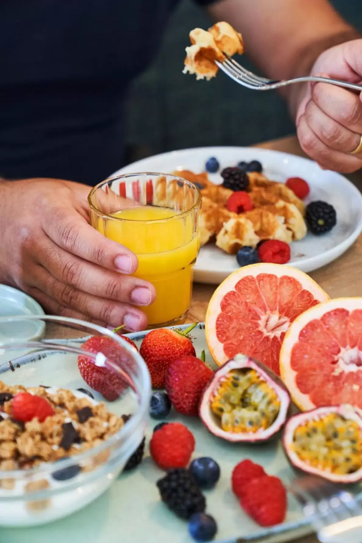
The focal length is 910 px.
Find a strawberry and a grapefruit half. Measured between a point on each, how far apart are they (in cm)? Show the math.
Strawberry: pixel (164, 351), depth: about 57.4 cm
Grapefruit half: pixel (257, 311), depth: about 59.6 cm
Difference in the image plane: about 6.5 cm
Depth difference = 59.6 - 57.4 = 2.2 cm
Total distance = sqrt(difference in the image plane^2 + depth difference^2) = sqrt(6.5^2 + 2.2^2) = 6.9 cm
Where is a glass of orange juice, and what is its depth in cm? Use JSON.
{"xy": [153, 234], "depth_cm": 65.8}
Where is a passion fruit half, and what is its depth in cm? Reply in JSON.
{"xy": [243, 402], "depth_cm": 52.7}
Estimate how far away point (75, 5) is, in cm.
95.5
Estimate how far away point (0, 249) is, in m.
0.708
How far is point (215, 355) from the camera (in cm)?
58.3
